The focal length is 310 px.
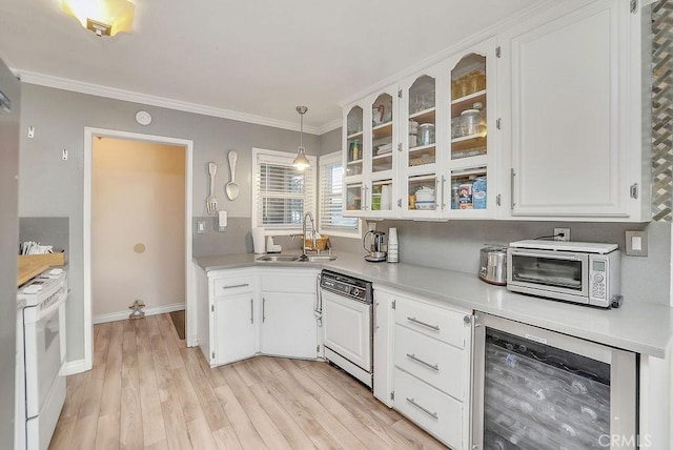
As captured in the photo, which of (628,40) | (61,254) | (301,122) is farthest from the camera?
(301,122)

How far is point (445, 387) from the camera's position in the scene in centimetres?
168

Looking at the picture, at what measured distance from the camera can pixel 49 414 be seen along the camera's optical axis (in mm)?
1692

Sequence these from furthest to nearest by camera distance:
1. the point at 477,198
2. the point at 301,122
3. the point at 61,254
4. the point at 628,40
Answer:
the point at 301,122
the point at 61,254
the point at 477,198
the point at 628,40

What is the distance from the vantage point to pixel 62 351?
6.49 feet

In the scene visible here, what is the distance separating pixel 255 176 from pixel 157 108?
3.55ft

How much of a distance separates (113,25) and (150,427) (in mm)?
2304

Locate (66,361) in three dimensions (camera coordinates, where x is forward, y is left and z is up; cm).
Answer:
(251, 219, -110)

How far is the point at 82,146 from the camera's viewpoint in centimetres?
256

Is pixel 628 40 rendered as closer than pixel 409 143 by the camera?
Yes

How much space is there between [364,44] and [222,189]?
201 centimetres

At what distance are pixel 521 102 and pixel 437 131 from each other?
0.52 metres

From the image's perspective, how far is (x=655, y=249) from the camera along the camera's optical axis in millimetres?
1452

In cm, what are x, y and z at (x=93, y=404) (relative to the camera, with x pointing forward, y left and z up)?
(211, 166, -122)

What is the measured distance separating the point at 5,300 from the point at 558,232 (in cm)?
240

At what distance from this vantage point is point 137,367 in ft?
8.55

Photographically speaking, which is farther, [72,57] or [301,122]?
[301,122]

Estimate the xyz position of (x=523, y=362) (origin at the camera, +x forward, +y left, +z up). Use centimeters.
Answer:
(143, -86, -63)

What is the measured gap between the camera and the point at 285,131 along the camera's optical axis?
3625 millimetres

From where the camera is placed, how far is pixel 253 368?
2.62m

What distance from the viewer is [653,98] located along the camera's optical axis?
138cm

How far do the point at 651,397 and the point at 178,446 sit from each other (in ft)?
7.18

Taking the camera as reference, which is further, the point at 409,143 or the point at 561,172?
the point at 409,143
